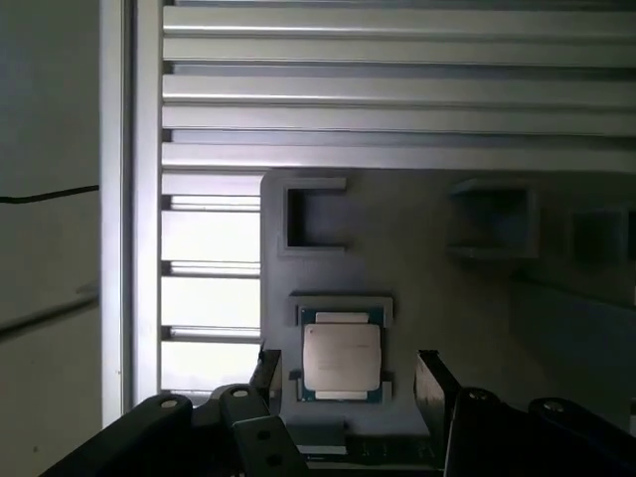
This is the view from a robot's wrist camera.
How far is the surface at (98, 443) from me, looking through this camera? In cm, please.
Around 8.1 cm
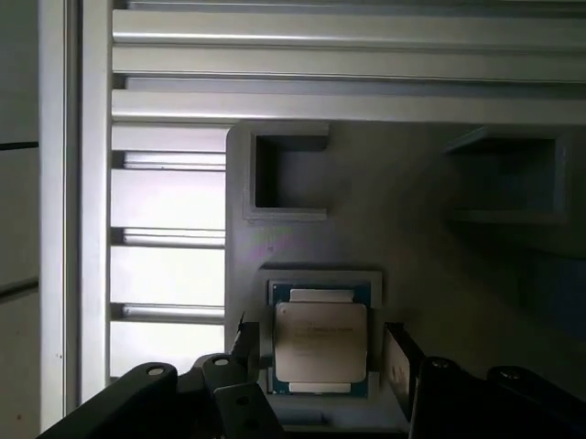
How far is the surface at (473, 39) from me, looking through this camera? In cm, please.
Around 17.8 cm
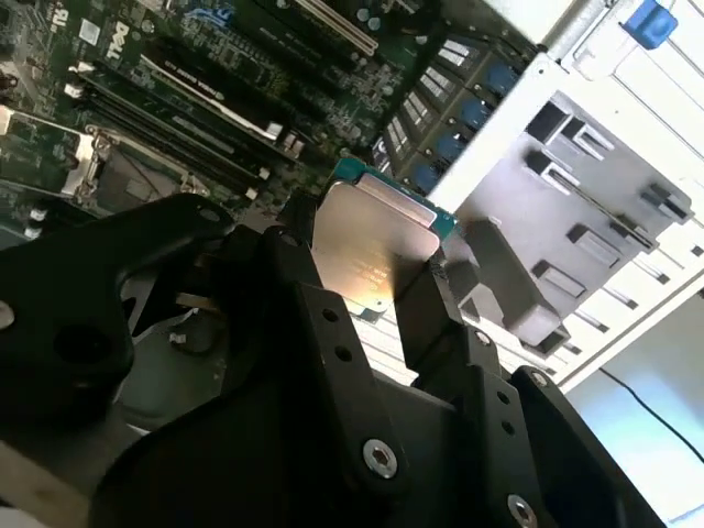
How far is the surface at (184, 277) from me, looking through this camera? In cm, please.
Around 9.9 cm
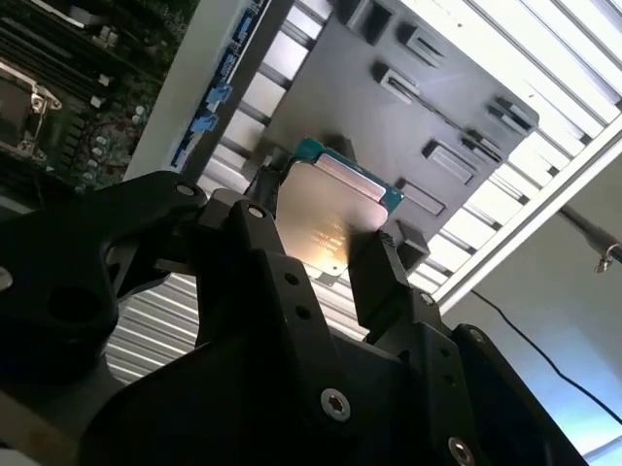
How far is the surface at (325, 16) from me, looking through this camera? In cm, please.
Around 32.2 cm
